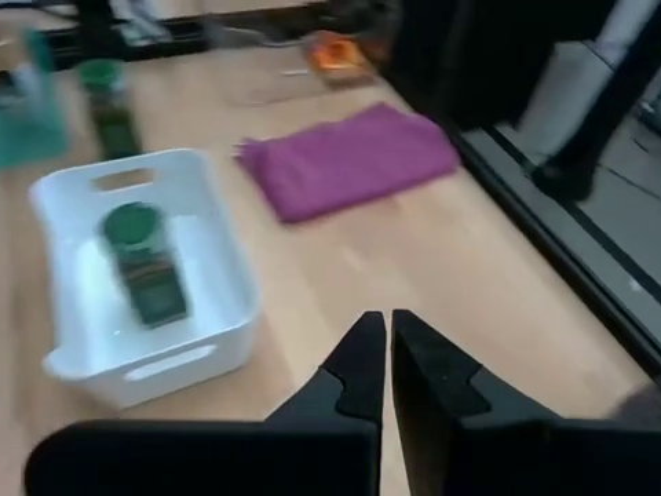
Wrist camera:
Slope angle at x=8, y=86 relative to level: 82°
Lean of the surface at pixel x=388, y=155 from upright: 83°
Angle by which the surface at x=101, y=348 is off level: 1°
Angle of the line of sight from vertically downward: 39°
